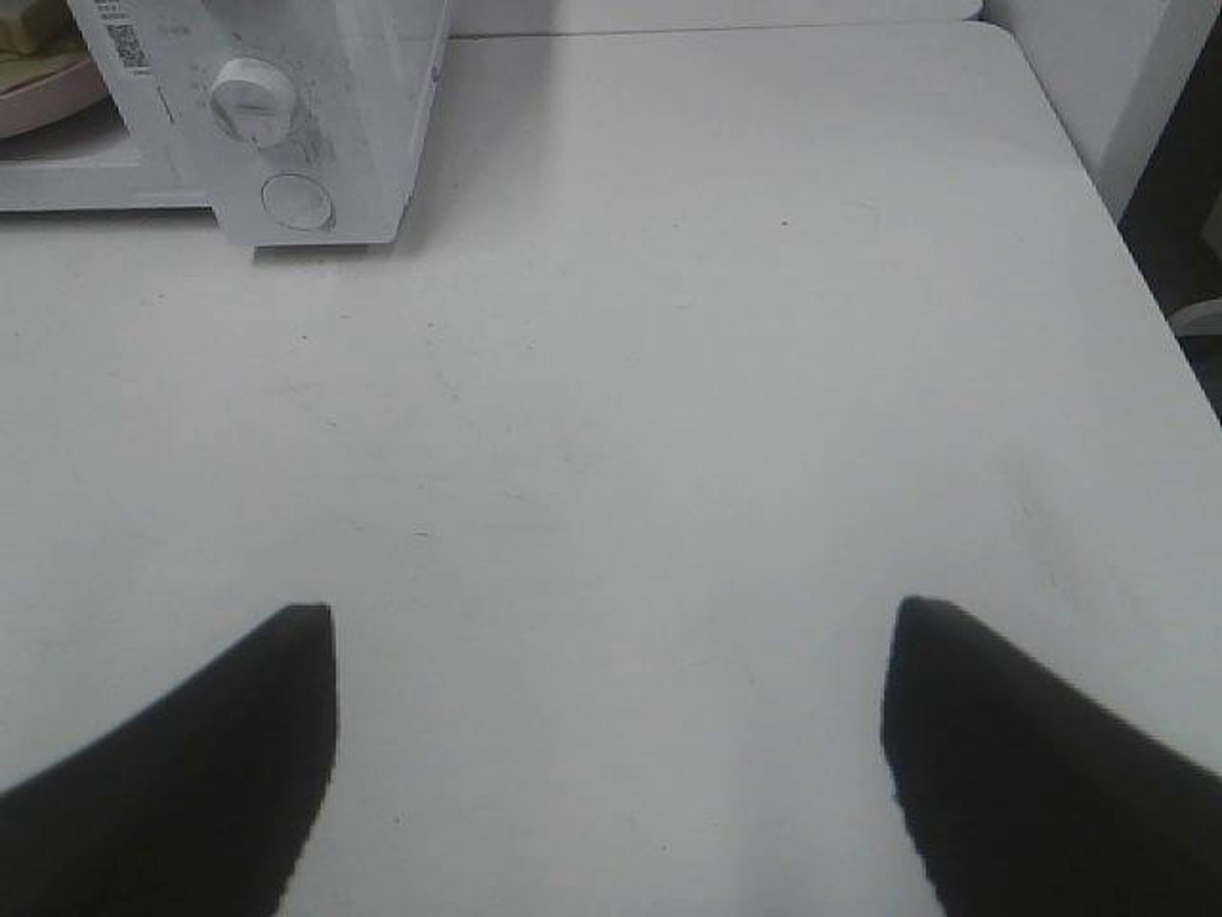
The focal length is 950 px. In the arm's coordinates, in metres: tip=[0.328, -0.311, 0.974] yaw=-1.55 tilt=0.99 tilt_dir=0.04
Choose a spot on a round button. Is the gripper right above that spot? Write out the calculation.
Round button: pixel (294, 201)
Spot straight below the gripper: below the image
Error right in the image ≈ -0.164 m
Error up in the image ≈ 0.341 m
Image right, in the arm's axes = (cos(yaw), sin(yaw)) = (cos(-1.55), sin(-1.55)) = (0.021, -1.000)
Image up, in the arm's axes = (-sin(yaw), cos(yaw)) = (1.000, 0.021)
Move = error right × image right + error up × image up = -0.164 × (0.021, -1.000) + 0.341 × (1.000, 0.021) = (0.338, 0.171) m
Goal = tip + move = (0.328, -0.311) + (0.338, 0.171) = (0.666, -0.140) m
Distance to move = √(0.338² + 0.171²) = 0.379 m
Lined up (within 0.02 m)? 0.379 ≥ 0.02, so no
